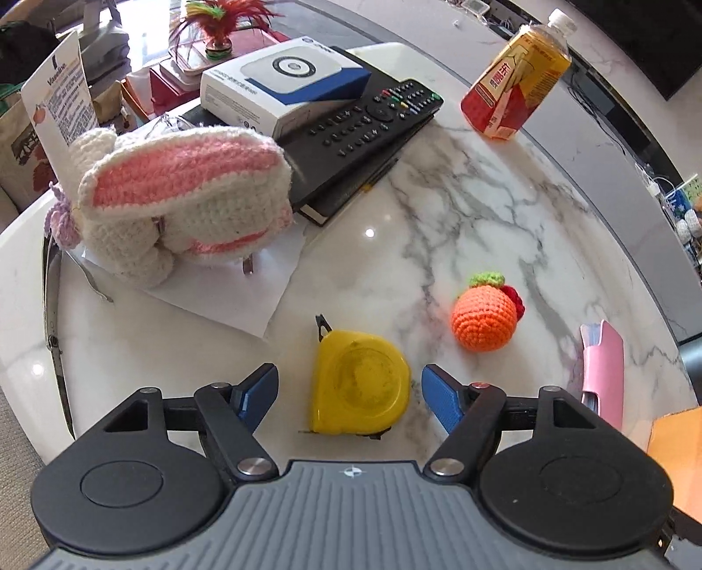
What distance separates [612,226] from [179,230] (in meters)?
1.745

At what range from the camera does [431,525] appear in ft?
0.148

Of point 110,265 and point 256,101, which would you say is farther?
point 256,101

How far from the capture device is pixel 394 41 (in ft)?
3.949

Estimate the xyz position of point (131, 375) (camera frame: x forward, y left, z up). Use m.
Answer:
(0.134, 0.111, -0.041)

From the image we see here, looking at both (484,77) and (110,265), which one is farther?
(484,77)

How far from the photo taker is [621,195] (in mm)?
1078

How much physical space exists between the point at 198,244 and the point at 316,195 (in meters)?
0.076

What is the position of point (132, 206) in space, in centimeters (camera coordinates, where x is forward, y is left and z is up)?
(9.8, 8.1, 3.2)

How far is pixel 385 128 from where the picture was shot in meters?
0.217

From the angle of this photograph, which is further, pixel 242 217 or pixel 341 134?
pixel 341 134

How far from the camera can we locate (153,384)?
137 mm

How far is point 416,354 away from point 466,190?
0.157 metres

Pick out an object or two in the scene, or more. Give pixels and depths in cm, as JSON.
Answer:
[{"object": "yellow tape measure", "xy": [360, 388], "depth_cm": 15.1}]

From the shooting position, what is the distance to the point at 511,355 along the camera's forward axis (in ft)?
0.695

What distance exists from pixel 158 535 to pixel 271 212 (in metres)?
0.119

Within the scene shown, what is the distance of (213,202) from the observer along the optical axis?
0.112 meters

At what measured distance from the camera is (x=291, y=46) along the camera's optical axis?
8.01 inches
